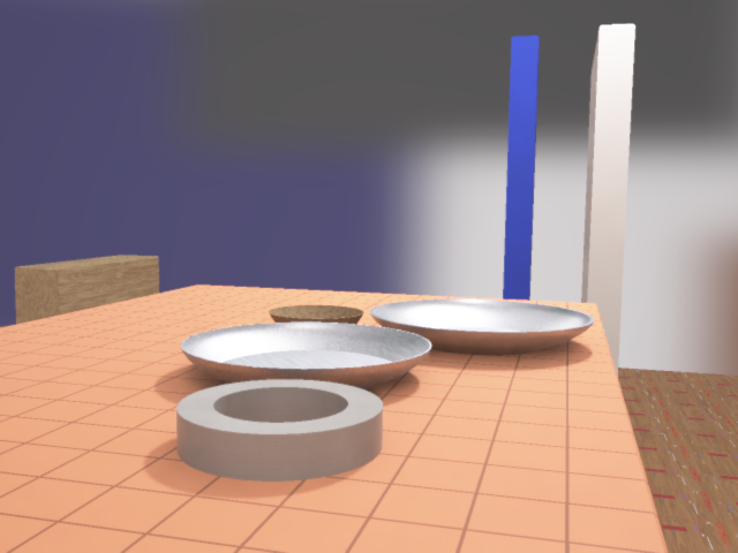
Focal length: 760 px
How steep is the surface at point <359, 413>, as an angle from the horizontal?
0°
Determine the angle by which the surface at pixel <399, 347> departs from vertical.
51°
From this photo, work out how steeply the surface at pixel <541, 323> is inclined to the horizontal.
29°
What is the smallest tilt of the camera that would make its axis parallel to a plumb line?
84°
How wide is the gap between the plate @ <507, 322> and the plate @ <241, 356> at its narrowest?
0.015 m
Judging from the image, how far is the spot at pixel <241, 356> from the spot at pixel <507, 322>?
0.320 m
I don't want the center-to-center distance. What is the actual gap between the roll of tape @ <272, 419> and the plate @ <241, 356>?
0.018 m
